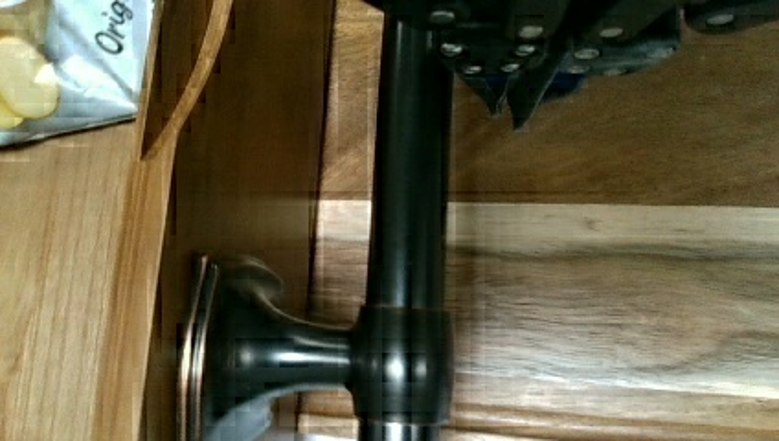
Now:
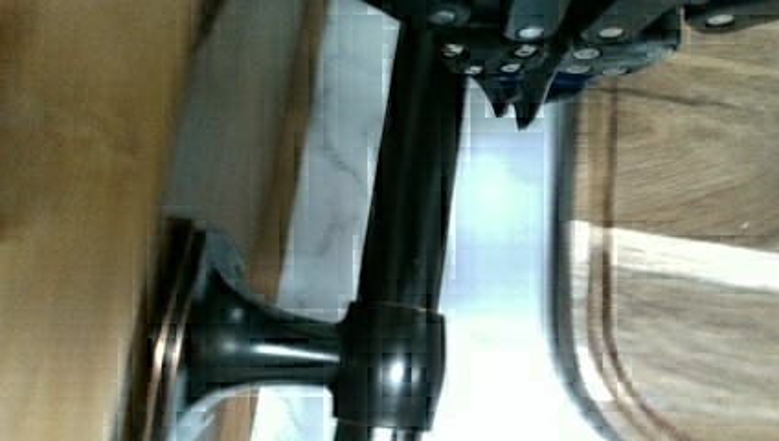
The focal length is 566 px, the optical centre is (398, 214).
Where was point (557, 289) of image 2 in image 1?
hidden
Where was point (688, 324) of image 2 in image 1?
hidden
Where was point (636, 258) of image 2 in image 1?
hidden
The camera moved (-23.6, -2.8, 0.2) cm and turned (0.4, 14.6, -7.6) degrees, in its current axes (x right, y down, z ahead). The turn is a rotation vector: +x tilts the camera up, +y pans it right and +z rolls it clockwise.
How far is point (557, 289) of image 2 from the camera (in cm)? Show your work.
Match in image 1: hidden, so can't triangulate
Depth by eye ≈ 21.4 cm
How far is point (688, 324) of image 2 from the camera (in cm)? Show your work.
Match in image 1: hidden, so can't triangulate
Depth by eye ≈ 20.7 cm
